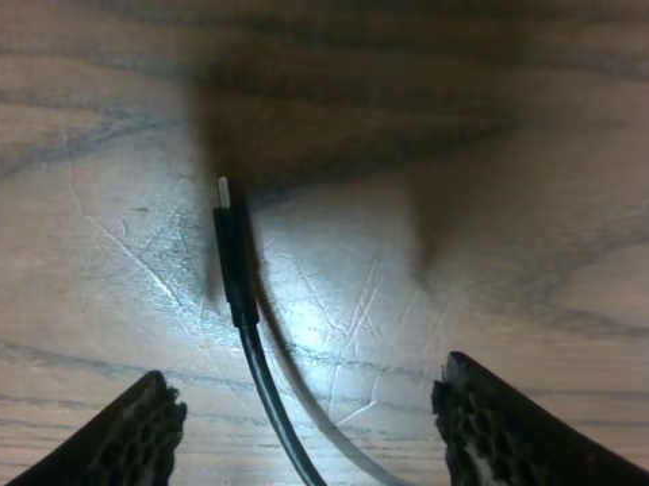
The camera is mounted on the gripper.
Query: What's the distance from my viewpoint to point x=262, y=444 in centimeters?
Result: 13.9
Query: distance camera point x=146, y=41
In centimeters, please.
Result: 9.3
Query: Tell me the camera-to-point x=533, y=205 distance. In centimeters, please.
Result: 11.3
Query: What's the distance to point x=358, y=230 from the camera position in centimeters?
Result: 11.3
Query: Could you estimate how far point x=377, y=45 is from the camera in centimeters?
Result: 9.6
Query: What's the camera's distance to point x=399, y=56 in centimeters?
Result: 9.8
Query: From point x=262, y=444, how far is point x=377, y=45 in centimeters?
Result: 12.0
